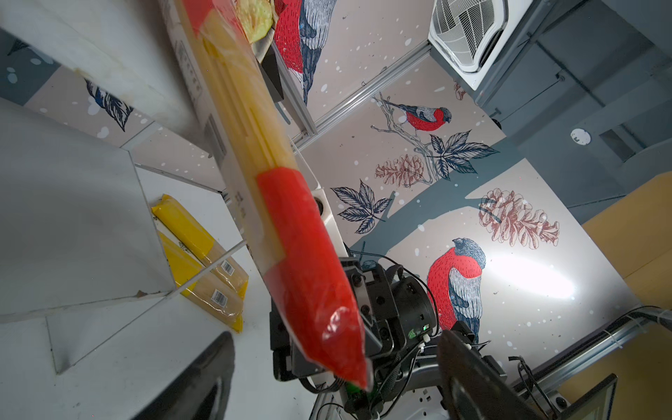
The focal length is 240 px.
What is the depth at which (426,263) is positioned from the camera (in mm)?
782

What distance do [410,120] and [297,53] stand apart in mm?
454

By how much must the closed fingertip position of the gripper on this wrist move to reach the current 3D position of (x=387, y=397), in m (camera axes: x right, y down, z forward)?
(0.063, 0.160, 0.182)

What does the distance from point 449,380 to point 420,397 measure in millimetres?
444

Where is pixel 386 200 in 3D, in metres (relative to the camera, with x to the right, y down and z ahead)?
(0.183, -0.016, 0.834)

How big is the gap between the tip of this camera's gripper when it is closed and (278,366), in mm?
112

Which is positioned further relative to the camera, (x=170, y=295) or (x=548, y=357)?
(x=548, y=357)

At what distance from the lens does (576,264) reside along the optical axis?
711 millimetres

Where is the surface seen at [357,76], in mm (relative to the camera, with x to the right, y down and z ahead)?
(79, -422, 832)

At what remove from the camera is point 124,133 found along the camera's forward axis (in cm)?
53.3

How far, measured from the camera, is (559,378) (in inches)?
26.36

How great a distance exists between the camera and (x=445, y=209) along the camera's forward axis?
2.602 ft

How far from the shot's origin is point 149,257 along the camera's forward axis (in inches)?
10.25

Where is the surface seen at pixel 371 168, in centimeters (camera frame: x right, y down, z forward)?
(13.3, -12.5, 86.2)

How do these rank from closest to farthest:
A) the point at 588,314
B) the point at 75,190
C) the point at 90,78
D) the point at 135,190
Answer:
the point at 90,78 → the point at 75,190 → the point at 135,190 → the point at 588,314

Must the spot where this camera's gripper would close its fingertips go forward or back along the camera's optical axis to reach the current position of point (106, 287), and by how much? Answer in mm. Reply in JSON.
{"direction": "forward", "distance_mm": 111}

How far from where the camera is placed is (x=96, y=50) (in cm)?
7.6

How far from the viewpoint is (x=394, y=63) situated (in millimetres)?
887

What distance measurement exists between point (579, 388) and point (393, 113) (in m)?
0.958

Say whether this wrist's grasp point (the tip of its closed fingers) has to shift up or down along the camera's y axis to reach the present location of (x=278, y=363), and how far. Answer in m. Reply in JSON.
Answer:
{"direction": "down", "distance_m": 0.061}

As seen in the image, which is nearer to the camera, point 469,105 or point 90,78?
point 90,78

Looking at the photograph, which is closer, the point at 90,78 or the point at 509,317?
the point at 90,78

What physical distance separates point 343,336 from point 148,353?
0.442 metres

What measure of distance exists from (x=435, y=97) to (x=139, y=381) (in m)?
1.024

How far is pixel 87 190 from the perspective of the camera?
238 millimetres

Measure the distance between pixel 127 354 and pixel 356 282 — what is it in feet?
1.251

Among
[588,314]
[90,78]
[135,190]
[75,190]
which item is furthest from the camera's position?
[588,314]
